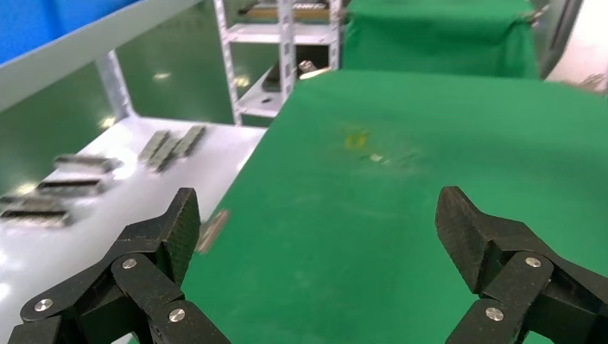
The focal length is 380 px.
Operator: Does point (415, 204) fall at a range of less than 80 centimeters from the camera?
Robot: yes
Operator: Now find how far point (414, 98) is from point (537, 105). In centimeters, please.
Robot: around 21.3 centimeters
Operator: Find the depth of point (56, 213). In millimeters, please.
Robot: around 638 millimeters
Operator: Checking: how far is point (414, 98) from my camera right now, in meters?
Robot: around 0.722 meters
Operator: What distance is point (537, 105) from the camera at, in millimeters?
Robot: around 683 millimeters
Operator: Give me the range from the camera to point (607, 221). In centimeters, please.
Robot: around 46.3 centimeters
